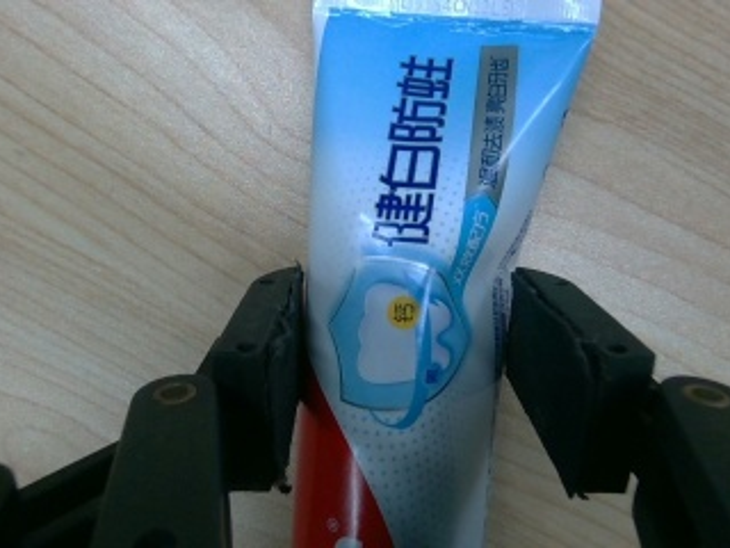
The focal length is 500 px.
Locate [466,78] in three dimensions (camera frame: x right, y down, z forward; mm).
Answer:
(20, -39, 98)

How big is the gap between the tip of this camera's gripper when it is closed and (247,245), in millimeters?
38

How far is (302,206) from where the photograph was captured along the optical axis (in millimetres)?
115

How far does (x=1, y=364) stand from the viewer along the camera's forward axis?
0.381 feet

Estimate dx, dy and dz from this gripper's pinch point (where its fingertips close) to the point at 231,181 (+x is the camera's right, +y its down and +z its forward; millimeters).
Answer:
(-39, -28, 2)

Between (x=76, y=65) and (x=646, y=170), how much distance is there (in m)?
0.134

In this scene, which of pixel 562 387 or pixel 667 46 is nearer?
pixel 562 387

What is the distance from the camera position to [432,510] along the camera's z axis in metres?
0.078

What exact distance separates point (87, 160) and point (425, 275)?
8.5 cm

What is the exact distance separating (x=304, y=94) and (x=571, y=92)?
5.8 cm

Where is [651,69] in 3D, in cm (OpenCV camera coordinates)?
(6.6, -4.7, 11.3)

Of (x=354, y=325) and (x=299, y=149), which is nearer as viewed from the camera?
(x=354, y=325)

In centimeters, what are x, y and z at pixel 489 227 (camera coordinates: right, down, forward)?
(2.4, -0.9, 9.4)

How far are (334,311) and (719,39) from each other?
0.110 m

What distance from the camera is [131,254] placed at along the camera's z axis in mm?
115

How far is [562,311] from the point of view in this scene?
78 millimetres

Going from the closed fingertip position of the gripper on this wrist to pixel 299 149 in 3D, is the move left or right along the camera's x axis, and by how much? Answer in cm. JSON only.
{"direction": "left", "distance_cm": 2.4}

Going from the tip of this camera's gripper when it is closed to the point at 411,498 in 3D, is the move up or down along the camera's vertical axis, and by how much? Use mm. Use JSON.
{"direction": "down", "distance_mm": 28}

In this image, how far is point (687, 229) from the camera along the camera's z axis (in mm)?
115

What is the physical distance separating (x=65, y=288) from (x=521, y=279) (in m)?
0.102

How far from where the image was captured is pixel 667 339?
11.6 cm

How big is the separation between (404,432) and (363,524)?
1.5 centimetres

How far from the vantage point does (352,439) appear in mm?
77

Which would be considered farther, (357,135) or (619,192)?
(619,192)

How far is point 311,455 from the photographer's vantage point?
80mm
